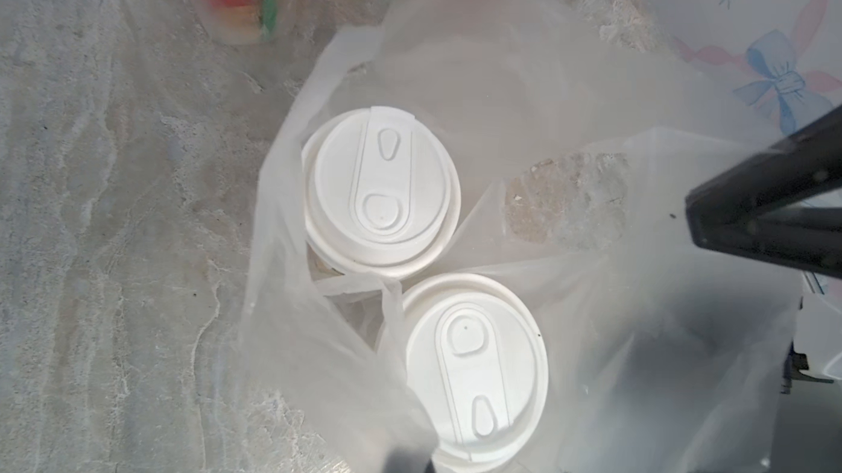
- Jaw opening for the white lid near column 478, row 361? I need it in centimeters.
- Looks like 6.8 centimeters.
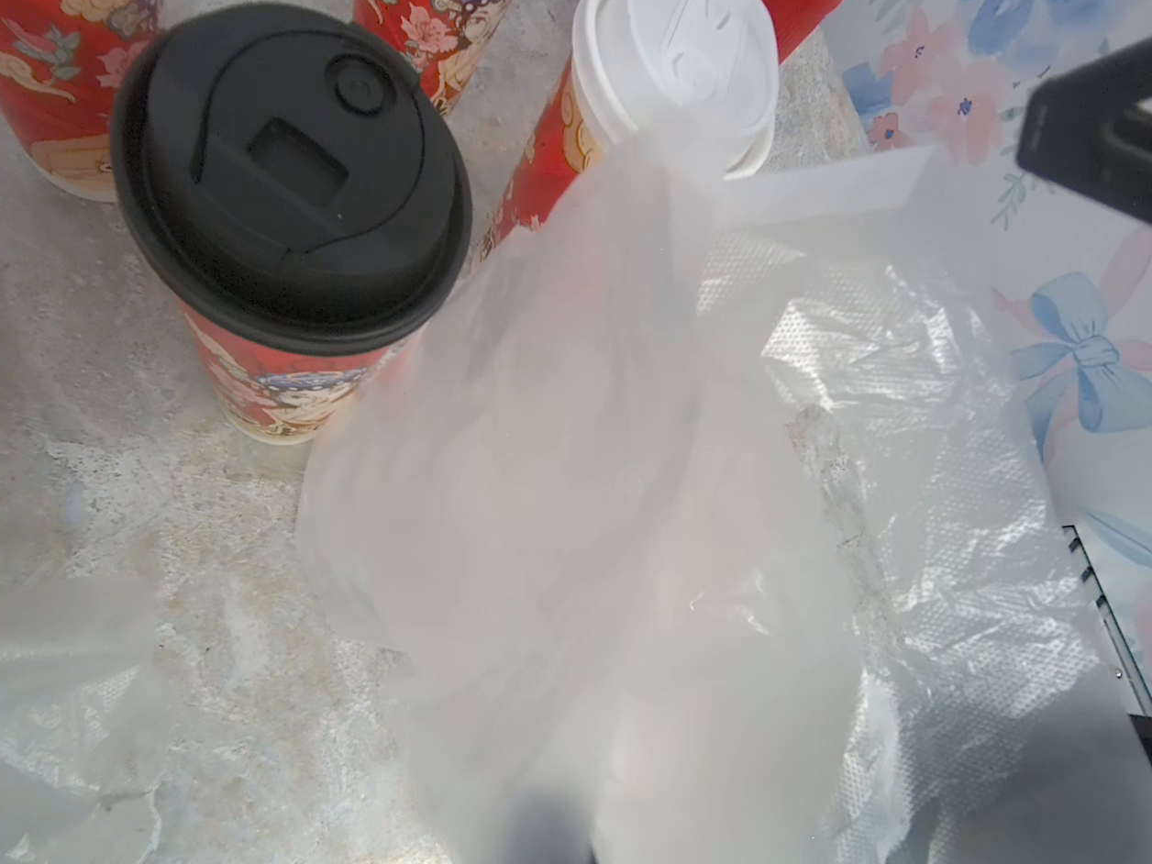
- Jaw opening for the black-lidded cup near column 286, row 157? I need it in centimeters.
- Looks like 8.0 centimeters.
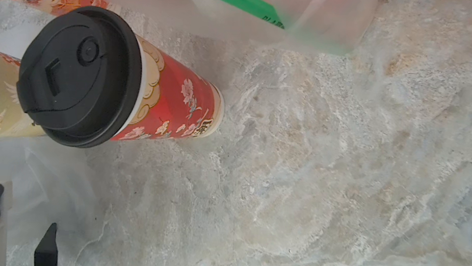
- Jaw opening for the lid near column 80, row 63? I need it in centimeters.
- Looks like 8.3 centimeters.
